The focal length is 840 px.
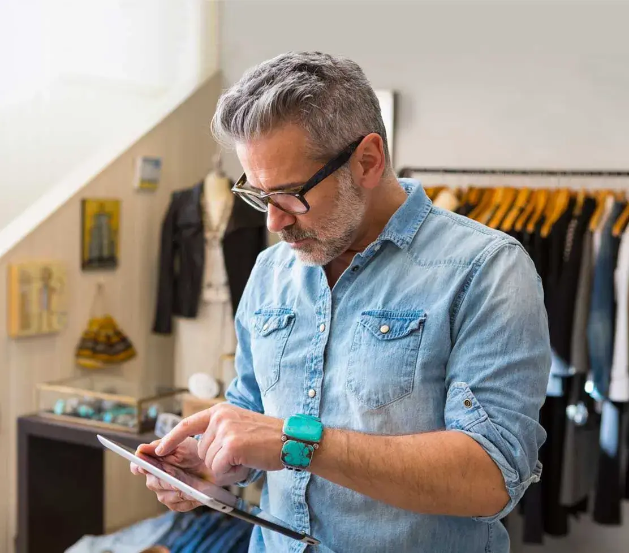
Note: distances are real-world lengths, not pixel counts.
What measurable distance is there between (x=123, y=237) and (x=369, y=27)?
1.67 m

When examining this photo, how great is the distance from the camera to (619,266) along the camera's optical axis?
3.32m

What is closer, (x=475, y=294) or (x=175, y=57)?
(x=475, y=294)

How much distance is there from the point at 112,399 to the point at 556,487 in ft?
6.08

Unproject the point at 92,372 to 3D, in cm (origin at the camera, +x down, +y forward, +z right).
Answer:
(45, 394, -105)

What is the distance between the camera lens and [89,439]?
3.19 meters

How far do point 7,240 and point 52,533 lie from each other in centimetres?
123

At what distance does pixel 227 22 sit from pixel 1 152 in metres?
1.45

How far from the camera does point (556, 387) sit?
11.1 ft

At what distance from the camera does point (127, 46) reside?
15.3ft

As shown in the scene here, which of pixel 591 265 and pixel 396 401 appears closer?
pixel 396 401

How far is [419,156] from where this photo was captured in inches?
165

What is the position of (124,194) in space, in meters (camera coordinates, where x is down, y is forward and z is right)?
(-0.40, 4.10, -0.93)

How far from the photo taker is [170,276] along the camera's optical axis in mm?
4133

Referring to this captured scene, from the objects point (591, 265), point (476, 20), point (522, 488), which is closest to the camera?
point (522, 488)

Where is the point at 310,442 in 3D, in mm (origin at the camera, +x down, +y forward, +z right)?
(239, 1207, -6)

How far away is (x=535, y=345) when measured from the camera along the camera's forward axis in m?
1.28

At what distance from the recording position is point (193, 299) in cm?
405

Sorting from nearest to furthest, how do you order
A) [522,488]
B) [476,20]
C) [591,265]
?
[522,488] → [591,265] → [476,20]

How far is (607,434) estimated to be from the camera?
3.37 m

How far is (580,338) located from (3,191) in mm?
2882

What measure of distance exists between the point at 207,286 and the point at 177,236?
313 mm

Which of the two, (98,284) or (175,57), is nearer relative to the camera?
(98,284)
